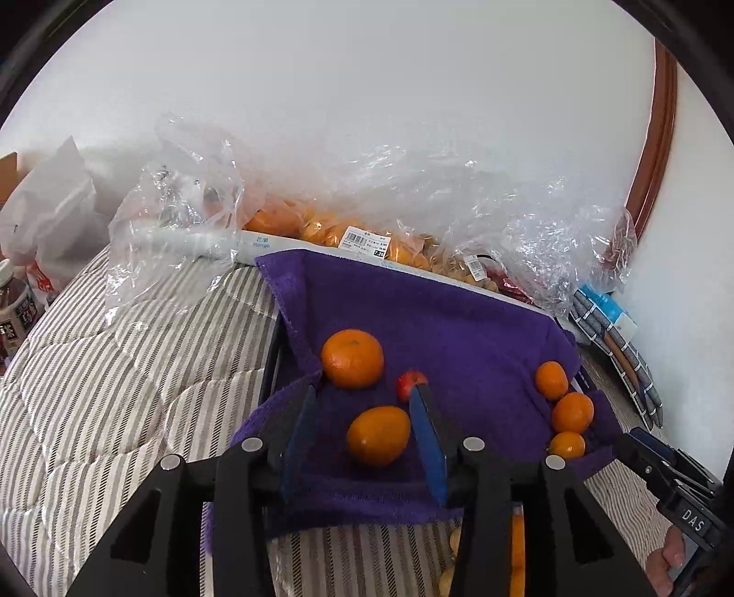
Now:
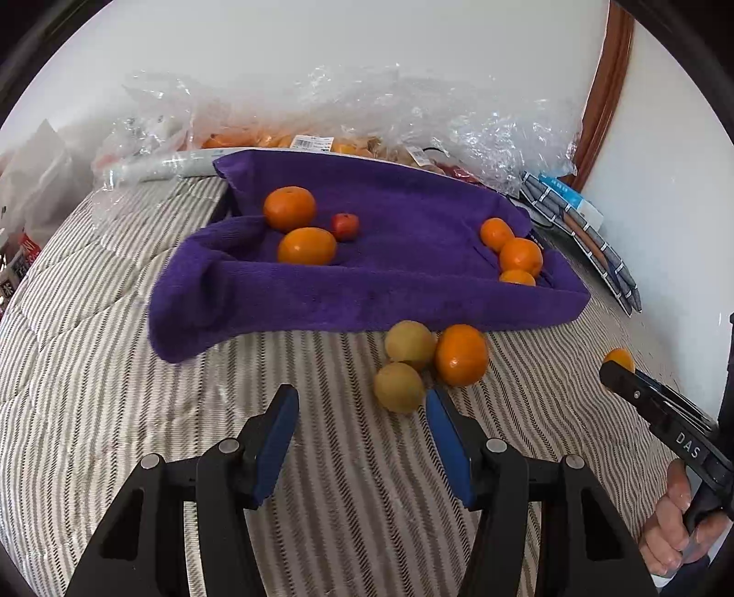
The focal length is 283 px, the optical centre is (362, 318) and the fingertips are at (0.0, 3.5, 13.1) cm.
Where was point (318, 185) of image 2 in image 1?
[376, 309]
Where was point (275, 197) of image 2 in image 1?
[336, 345]
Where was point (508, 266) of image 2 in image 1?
[562, 427]
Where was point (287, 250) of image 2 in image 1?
[359, 440]
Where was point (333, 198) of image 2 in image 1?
[392, 330]
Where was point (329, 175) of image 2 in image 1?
[387, 298]
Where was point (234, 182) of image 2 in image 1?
[284, 309]
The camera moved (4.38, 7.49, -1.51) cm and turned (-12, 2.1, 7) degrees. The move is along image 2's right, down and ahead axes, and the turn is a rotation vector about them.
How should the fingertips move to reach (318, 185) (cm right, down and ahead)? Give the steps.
In image 1: (376, 309)
Lens distortion: too large to triangulate
Depth: about 27.0 cm
Right of the camera: about -4.6 cm
Down from the camera: about -14.0 cm
Offset = (right, down, depth) - fingertips = (-4.6, -14.0, 27.0) - (0.0, 3.5, 13.1) = (-4.6, -17.5, 13.9) cm
Between the fingers? no
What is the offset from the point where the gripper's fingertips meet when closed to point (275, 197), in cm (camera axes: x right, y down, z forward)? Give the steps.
In image 1: (336, 345)
Lens distortion: too large to triangulate
Depth: about 19.3 cm
Right of the camera: about -6.6 cm
Down from the camera: about -9.2 cm
Offset = (right, down, depth) - fingertips = (-6.6, -9.2, 19.3) - (0.0, 3.5, 13.1) = (-6.6, -12.7, 6.2) cm
Between the fingers? no
